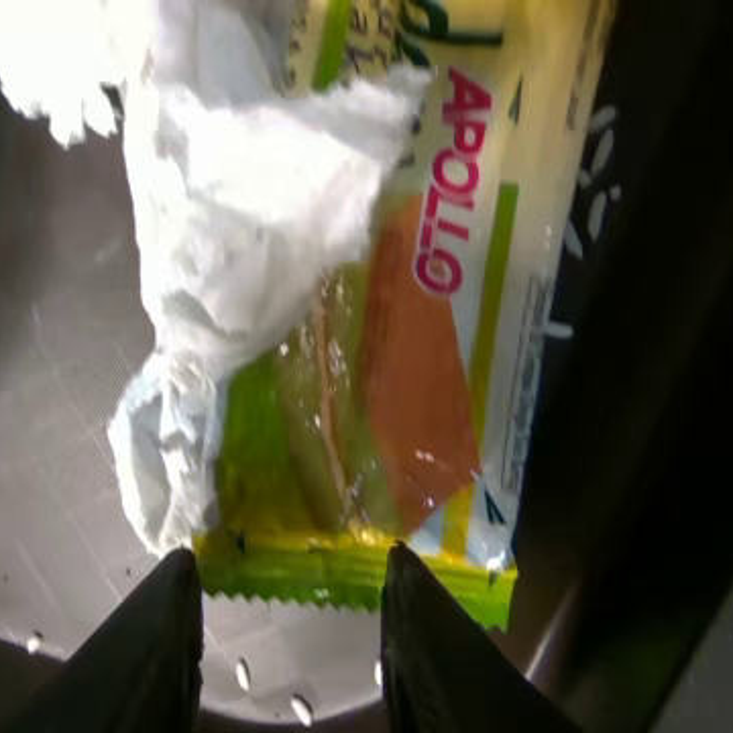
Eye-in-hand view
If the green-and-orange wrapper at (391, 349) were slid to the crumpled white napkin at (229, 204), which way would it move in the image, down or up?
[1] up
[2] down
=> [1] up
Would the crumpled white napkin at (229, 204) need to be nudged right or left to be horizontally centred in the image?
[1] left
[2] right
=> [2] right
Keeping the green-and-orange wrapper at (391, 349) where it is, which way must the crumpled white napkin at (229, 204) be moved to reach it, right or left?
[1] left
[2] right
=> [2] right
